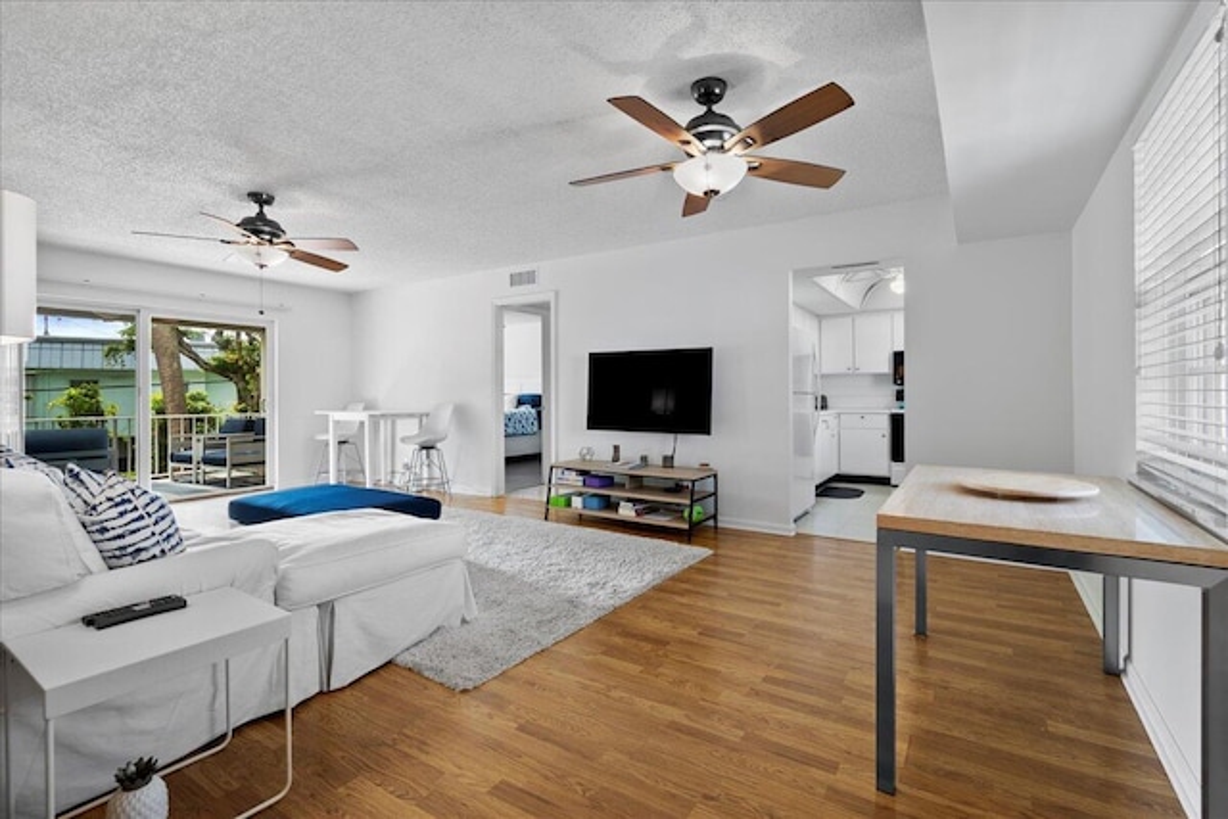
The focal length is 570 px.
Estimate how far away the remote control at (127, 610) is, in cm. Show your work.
Opposite edges: (83, 625), (186, 599)
Real span across the view ≈ 27.6 cm
Span in the image = sqrt((186 - 83)^2 + (625 - 599)^2) = 106 px
Distance from the camera = focal length * real span / span in the image = 570 * 27.6 / 106 = 148.4 cm
